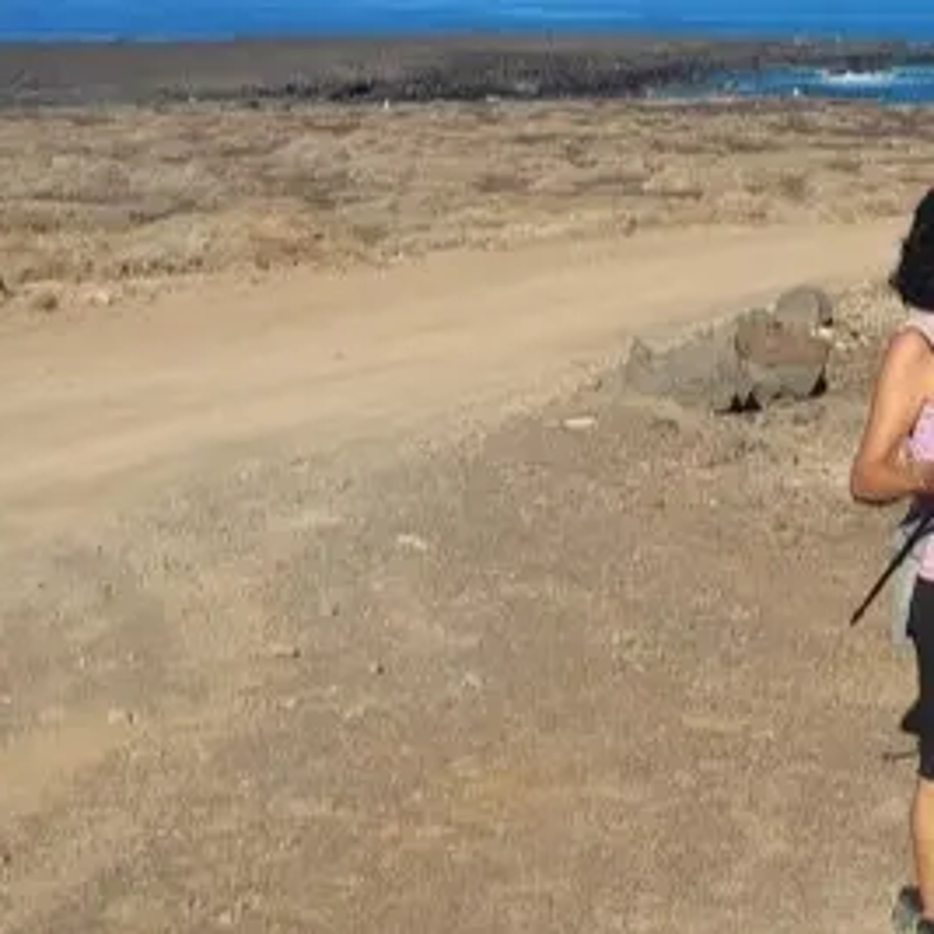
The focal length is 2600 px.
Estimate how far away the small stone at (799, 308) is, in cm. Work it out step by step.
Edges: (773, 308), (833, 308)
Physical span ≈ 34.4 cm
Span in the image = 833 − 773 = 60 px
Distance = focal length × physical span ÷ span in the image = 2600 × 34.4 ÷ 60 = 1490.7 cm
